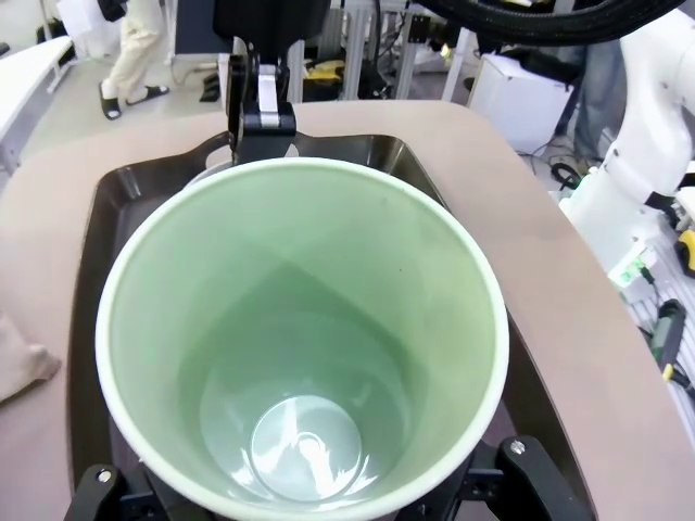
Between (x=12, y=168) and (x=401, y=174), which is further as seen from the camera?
(x=12, y=168)

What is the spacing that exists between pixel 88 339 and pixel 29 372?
51mm

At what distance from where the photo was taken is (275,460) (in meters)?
0.168

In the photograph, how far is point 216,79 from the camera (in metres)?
2.144

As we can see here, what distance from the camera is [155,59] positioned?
2.406 meters

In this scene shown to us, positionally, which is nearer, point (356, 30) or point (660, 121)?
point (660, 121)

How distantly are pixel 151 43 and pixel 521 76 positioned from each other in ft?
6.202

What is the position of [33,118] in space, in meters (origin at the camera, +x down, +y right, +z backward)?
(-0.987, -2.011, -1.892)

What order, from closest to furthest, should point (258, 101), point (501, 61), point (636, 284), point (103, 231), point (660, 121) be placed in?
point (258, 101), point (103, 231), point (660, 121), point (636, 284), point (501, 61)

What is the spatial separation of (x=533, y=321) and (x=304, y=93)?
184.8cm

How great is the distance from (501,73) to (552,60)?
31.0cm

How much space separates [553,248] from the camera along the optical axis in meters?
0.336

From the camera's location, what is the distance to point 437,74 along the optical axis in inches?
100.07

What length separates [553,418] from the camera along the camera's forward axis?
20.7 cm

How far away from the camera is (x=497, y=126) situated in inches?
72.02

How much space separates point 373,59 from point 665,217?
1725 millimetres

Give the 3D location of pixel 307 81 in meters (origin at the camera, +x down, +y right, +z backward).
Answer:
(-0.940, -0.158, -1.828)

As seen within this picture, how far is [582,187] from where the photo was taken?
0.512 m

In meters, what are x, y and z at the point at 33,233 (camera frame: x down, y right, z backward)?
(-0.033, -0.284, -0.287)

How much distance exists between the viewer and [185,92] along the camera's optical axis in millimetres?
2087

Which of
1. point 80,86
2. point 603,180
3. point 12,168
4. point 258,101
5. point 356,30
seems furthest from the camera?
point 80,86

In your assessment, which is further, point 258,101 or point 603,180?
point 603,180

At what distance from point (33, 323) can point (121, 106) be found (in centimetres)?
226.2
